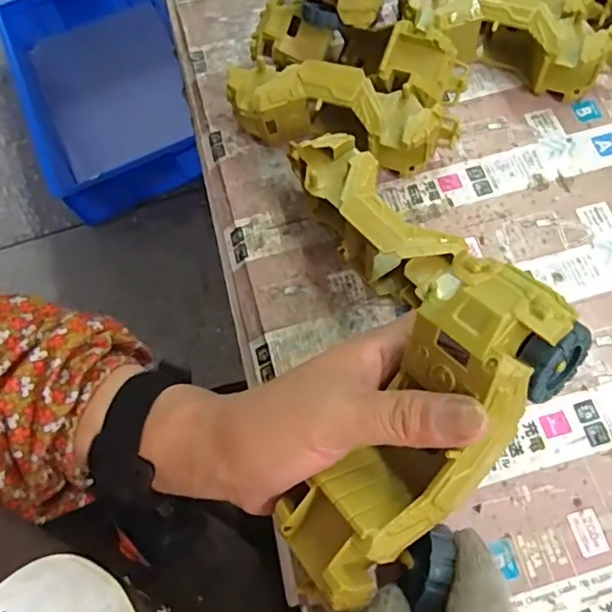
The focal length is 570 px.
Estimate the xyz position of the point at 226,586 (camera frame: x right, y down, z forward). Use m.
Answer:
(-0.049, 0.179, 0.375)

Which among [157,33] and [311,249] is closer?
[311,249]

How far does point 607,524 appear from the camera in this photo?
1.056 ft

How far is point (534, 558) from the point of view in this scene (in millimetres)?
320

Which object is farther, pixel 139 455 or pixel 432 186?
pixel 432 186

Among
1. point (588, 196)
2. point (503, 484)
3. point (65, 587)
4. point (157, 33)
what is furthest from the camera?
point (157, 33)

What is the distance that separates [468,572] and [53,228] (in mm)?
1378

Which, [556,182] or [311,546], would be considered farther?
[556,182]

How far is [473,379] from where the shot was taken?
224 mm

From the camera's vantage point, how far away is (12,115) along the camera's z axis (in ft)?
5.08

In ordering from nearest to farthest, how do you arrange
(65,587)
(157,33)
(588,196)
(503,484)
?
(65,587)
(503,484)
(588,196)
(157,33)

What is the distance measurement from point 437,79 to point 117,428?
330 millimetres

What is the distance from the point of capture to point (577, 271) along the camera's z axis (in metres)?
0.38

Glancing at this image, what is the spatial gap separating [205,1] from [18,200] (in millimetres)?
1050

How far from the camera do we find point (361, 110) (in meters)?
0.40

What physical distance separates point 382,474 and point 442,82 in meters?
0.30

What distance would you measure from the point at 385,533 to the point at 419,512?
1.8cm

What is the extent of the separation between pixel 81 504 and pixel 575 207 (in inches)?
15.02

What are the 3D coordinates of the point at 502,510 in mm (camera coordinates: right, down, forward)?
(118, 120, 333)

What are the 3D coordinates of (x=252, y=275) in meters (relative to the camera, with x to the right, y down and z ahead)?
(-0.037, -0.023, 0.416)

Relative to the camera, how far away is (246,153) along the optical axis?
1.509 ft

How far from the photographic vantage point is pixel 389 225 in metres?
0.35

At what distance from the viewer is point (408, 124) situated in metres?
0.39
